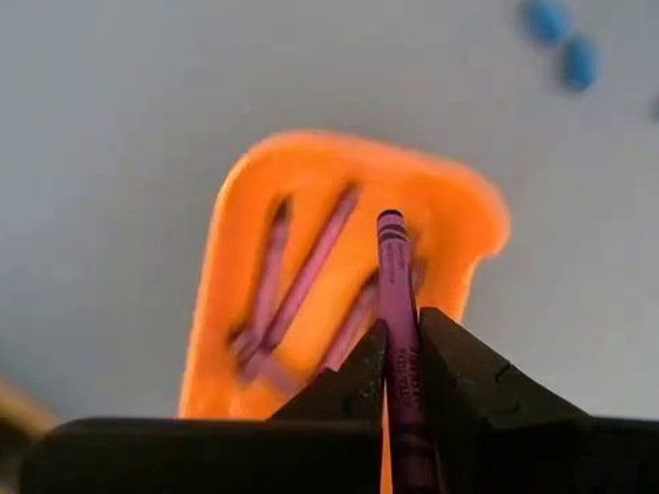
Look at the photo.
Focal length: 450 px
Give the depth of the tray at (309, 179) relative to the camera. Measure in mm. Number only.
201
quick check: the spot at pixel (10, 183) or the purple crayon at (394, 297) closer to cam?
purple crayon at (394, 297)
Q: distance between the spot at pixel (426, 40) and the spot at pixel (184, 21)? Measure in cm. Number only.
10.9
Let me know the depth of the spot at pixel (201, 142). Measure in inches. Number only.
8.1
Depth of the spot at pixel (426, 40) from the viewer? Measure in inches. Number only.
8.1
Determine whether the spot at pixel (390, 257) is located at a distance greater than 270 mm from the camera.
No
